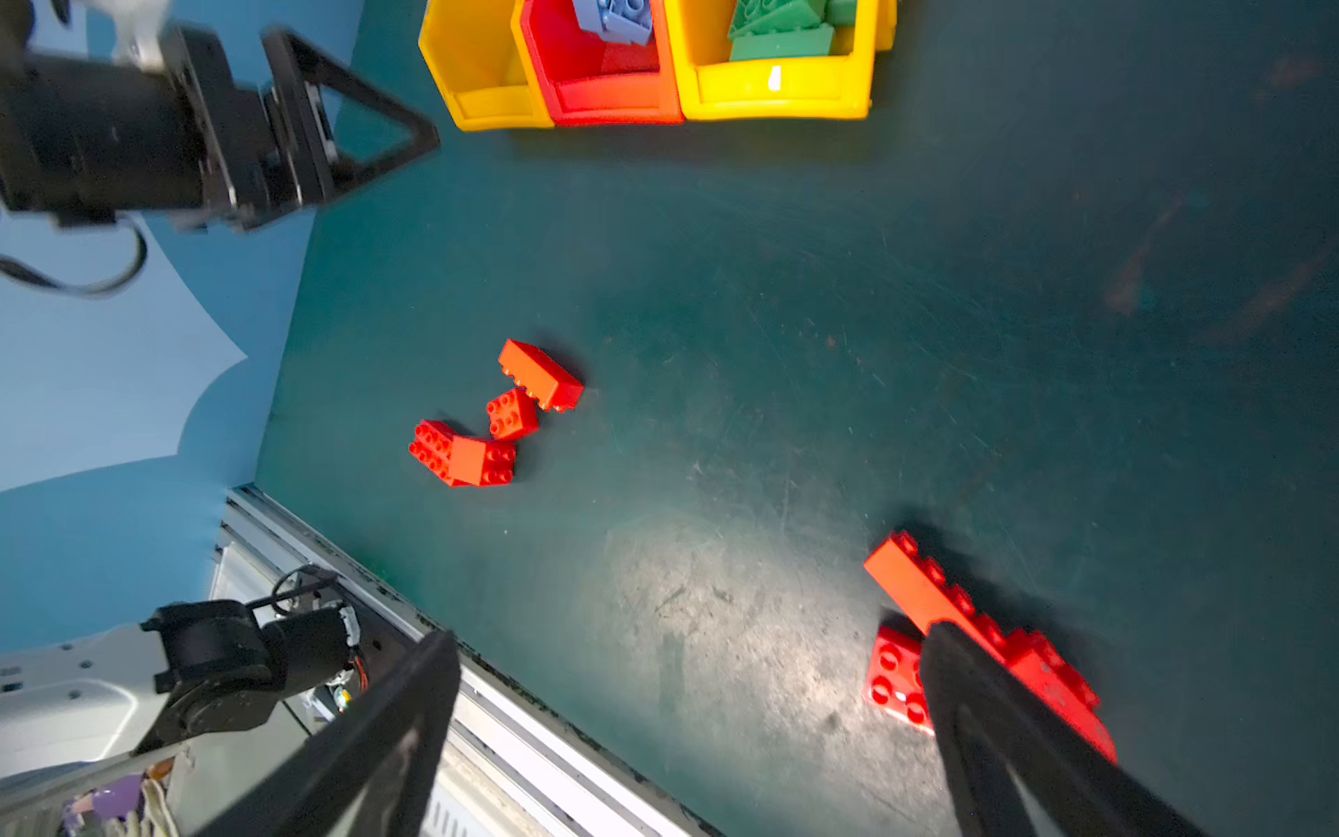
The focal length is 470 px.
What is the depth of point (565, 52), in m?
0.356
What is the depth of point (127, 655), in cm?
30.4
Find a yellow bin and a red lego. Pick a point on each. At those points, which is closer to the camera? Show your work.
Yellow bin: at (471, 44), depth ≈ 41.1 cm
Red lego: at (546, 381), depth ≈ 34.3 cm
Comparison: 34.3 < 41.1
Closer to the camera: red lego
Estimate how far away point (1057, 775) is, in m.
0.062
